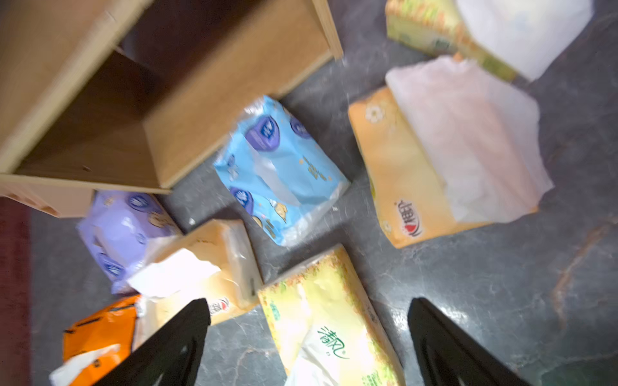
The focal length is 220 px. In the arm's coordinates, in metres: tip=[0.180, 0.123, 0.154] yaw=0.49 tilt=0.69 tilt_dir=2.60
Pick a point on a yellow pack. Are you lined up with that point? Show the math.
Yellow pack: at (398, 174)
Spot straight below the gripper: (360, 256)
Gap right in the picture ≈ 0.040 m
Gap up in the picture ≈ 0.071 m
Picture right, in the arm's axes = (cos(yaw), sin(yaw)) = (cos(0.49), sin(0.49)) = (0.882, 0.471)
Picture up, in the arm's axes = (-sin(yaw), cos(yaw)) = (-0.471, 0.882)
Move = gap right × picture right + gap up × picture up = 0.040 × (0.882, 0.471) + 0.071 × (-0.471, 0.882) = (0.002, 0.081) m
New position = tip + move = (0.180, 0.123) + (0.002, 0.081) = (0.182, 0.204) m
Length of the move = √(0.002² + 0.081²) = 0.081 m
Lined up (within 0.02 m)? 0.081 ≥ 0.02, so no
